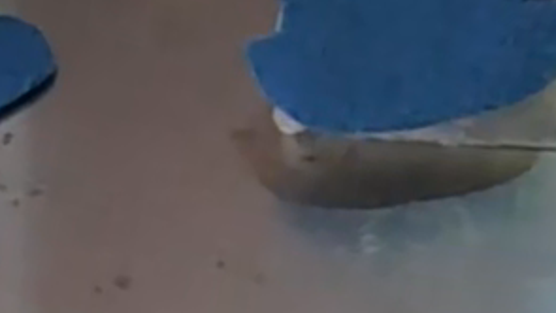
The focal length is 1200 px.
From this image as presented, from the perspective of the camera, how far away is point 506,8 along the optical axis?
19.41 inches

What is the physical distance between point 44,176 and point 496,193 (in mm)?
192

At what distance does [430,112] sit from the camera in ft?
1.515

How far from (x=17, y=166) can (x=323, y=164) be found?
0.132 meters

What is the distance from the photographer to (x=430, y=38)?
486mm

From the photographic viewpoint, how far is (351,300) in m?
0.442

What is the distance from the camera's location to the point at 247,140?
0.522m

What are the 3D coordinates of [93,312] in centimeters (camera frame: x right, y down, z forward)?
(-6.9, 5.8, 45.6)

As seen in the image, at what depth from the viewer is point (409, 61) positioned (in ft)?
1.565

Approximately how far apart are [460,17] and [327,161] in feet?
0.268

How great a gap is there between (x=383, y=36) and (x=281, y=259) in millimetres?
102

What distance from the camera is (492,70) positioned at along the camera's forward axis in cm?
46.8

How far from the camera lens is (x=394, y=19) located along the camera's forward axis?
49.7 centimetres

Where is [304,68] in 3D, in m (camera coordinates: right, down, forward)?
(0.011, -0.035, 0.482)

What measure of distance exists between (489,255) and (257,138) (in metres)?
0.123

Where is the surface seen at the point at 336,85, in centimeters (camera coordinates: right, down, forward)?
(2.3, -2.8, 47.3)

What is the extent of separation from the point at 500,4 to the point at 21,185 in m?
0.216

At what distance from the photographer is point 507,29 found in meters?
0.483
